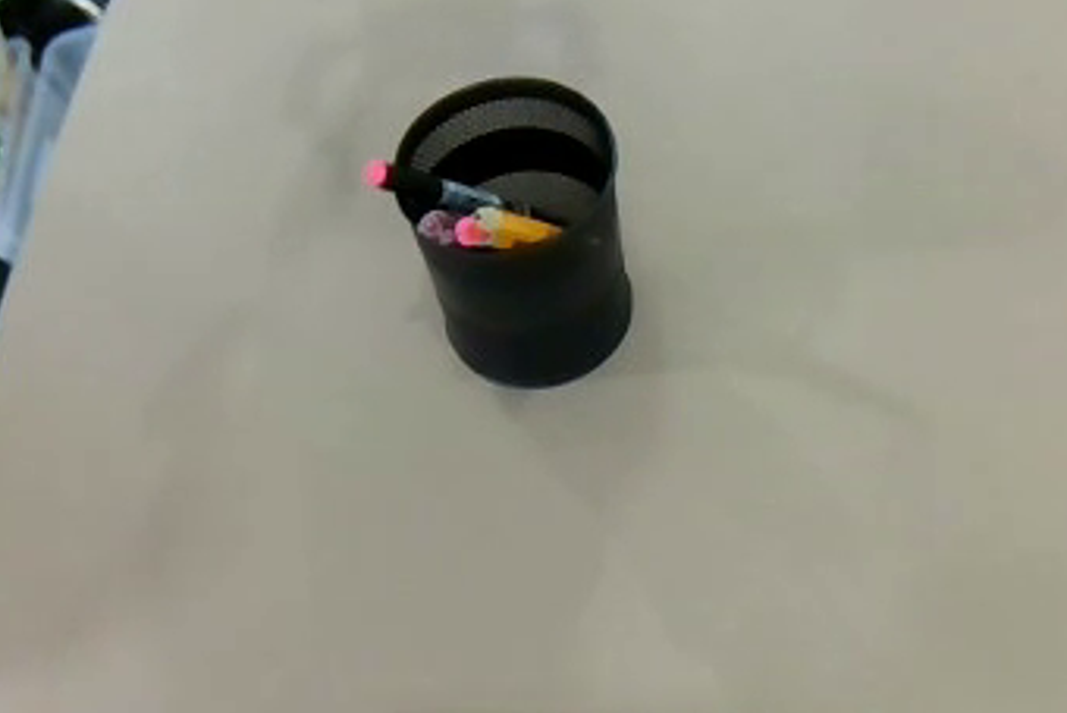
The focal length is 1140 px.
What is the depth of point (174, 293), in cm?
52.8
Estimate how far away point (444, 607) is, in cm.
44.5
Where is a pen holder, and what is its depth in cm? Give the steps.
Position in the image: (535, 315)
Endpoints: (487, 81), (562, 380)
Apparent size = √((562 − 487)² + (380 − 81)²) = 308 px
Actual size ≈ 12.5 cm
Distance = focal length × actual size ÷ apparent size = 1140 × 12.5 ÷ 308 = 46.3 cm
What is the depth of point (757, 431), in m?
0.46
